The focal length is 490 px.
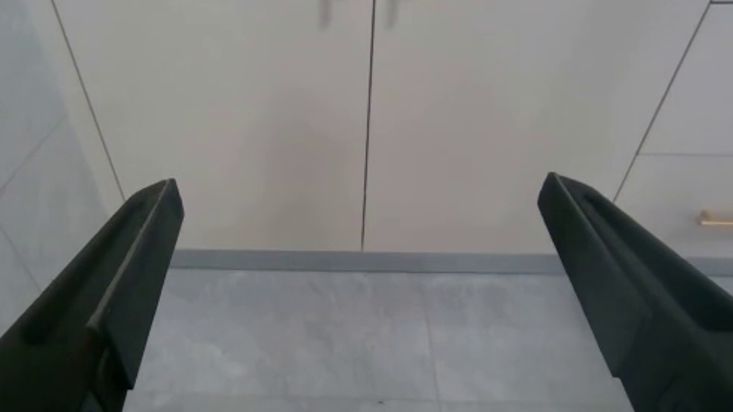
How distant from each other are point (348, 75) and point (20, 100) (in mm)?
420

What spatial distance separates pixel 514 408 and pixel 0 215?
81.1 cm

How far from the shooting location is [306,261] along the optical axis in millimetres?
1005

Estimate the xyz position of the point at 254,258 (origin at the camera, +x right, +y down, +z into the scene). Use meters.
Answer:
(-0.233, 0.109, 0.991)

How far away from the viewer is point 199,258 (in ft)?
3.209

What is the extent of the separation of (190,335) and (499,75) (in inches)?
27.36

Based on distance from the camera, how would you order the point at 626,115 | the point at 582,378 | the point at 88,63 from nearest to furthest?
the point at 88,63, the point at 626,115, the point at 582,378

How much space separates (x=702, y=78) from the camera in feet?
2.367

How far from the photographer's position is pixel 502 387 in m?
0.861

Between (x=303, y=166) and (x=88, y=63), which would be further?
(x=303, y=166)

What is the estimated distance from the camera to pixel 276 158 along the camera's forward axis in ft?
2.513

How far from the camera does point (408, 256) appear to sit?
100.6 cm

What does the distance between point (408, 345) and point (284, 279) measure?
28.3 cm

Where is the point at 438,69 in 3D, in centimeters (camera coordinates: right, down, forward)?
(9.7, -18.8, 68.3)

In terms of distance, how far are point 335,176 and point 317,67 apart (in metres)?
0.191

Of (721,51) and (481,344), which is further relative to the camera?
(481,344)

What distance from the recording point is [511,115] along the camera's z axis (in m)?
0.738

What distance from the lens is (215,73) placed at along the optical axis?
664 millimetres

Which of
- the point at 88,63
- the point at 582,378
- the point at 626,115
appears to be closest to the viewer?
the point at 88,63

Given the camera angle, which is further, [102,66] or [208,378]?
[208,378]

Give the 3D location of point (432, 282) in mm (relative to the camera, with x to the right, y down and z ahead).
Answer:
(132, 158, 1015)

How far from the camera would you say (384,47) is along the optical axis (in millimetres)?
657

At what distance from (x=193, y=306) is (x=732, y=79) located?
959 mm
